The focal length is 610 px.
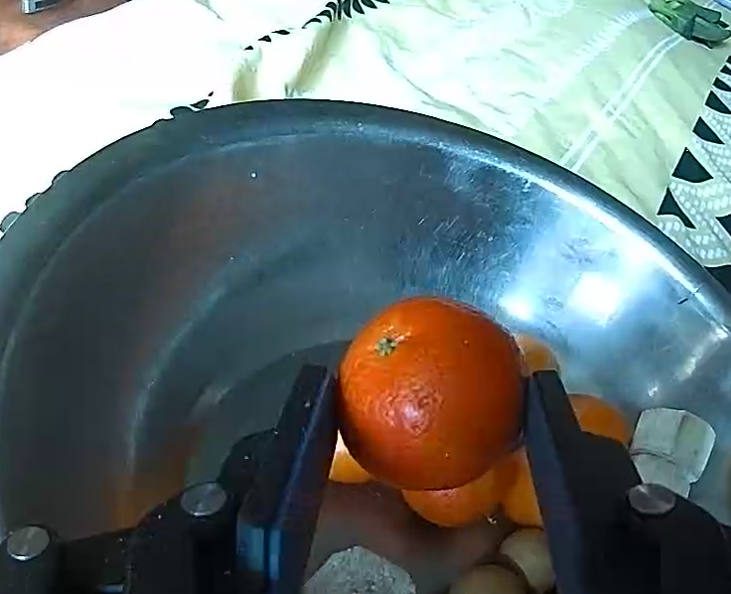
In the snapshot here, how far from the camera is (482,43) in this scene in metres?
0.497

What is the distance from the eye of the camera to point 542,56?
0.502 m

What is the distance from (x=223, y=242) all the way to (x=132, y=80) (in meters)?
0.213

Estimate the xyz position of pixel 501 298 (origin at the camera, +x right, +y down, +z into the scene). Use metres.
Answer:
(0.061, 0.001, 0.270)

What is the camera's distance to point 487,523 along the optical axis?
20.8 cm

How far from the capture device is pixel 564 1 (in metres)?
0.606

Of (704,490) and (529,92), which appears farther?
(529,92)

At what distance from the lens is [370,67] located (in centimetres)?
42.8

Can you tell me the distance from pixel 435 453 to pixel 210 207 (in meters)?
0.133

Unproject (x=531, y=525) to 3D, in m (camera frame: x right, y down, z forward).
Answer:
(0.057, 0.083, 0.203)

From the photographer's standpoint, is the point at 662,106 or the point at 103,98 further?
the point at 662,106

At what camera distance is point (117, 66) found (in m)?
0.369

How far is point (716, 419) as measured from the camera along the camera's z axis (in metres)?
0.225

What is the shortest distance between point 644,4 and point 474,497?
76.0cm

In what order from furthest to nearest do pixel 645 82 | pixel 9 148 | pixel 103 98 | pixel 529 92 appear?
pixel 645 82 → pixel 529 92 → pixel 103 98 → pixel 9 148

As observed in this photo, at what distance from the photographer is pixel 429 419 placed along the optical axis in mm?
106

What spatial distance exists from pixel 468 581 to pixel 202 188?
0.514ft
